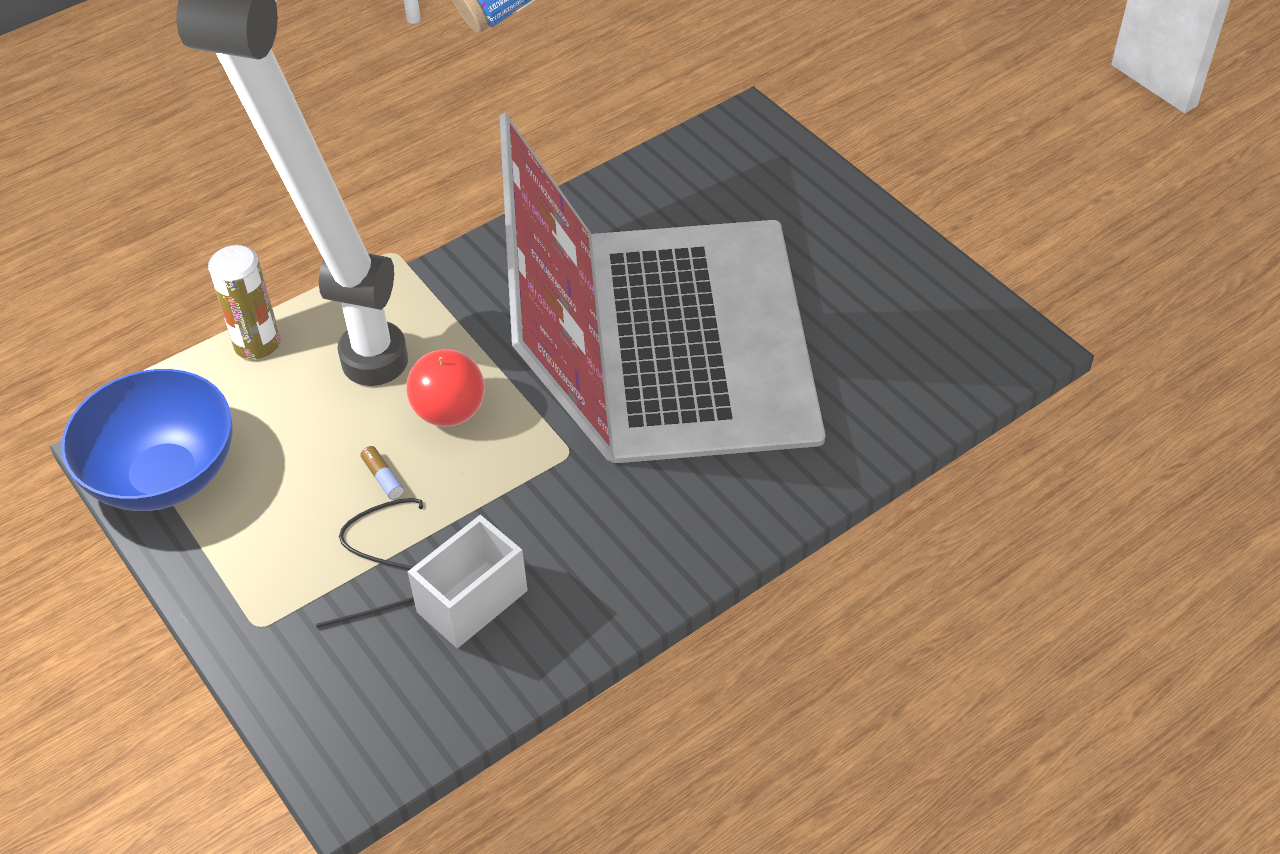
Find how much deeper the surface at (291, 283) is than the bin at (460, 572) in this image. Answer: The gap is 120 centimetres.
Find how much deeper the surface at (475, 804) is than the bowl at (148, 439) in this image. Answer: The gap is 44 centimetres.
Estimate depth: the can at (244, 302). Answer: 174 centimetres.
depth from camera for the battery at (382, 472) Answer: About 169 centimetres from the camera.
